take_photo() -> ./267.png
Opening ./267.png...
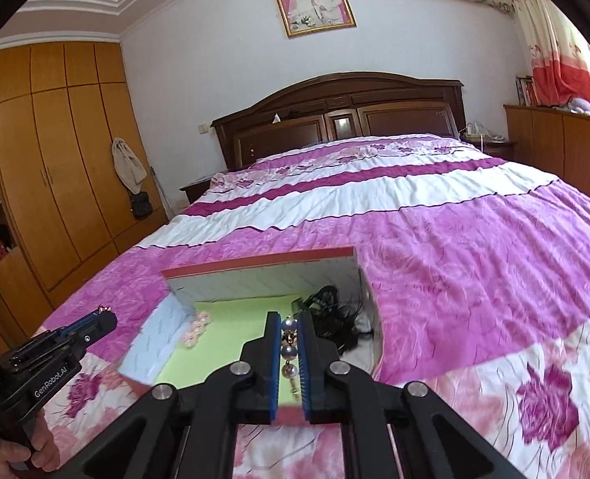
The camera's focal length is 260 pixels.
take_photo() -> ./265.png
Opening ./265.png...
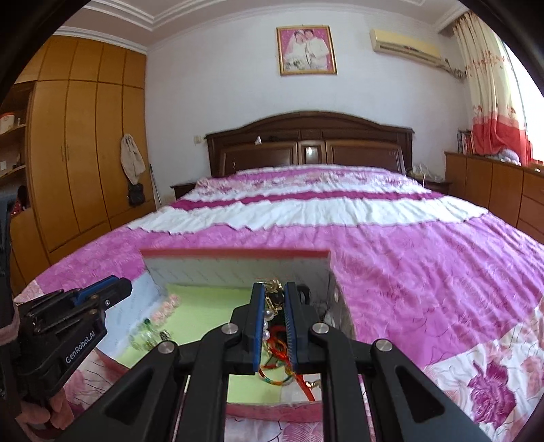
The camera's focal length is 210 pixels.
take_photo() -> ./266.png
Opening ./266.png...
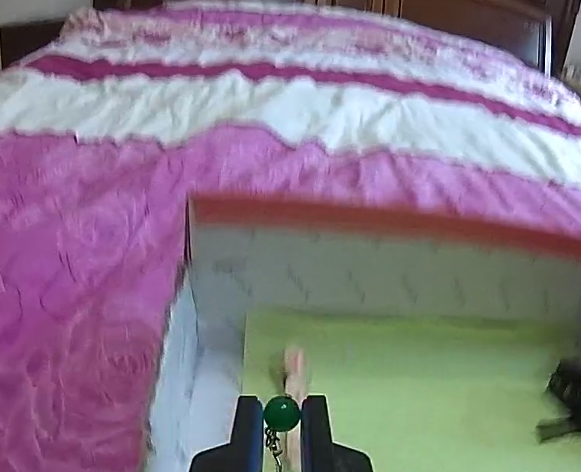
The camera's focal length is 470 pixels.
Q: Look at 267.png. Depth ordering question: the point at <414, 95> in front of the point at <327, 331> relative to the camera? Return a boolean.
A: false
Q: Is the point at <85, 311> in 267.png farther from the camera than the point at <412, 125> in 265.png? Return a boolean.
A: false
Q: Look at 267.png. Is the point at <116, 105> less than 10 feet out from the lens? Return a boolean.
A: true
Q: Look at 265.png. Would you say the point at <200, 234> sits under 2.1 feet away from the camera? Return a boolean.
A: true
